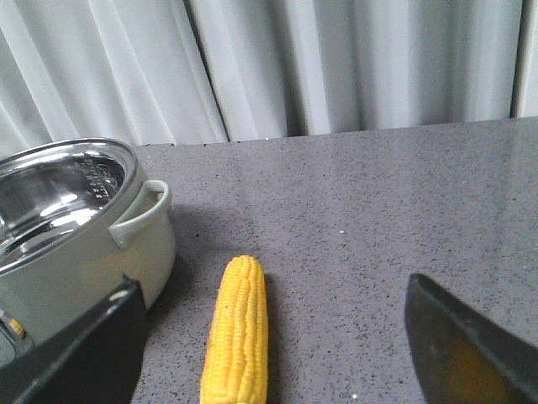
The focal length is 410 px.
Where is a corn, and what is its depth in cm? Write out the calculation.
Pixel: (237, 332)
Opposite edges: (210, 329), (268, 329)
Span in the image = 268 - 210 = 58 px
Real span: about 4.8 cm
Distance = focal length * real span / span in the image = 410 * 4.8 / 58 = 33.9 cm
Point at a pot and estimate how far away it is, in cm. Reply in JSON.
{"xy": [67, 236], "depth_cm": 32.2}
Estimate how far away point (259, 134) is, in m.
0.715
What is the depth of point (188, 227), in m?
0.536
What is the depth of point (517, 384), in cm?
6.6
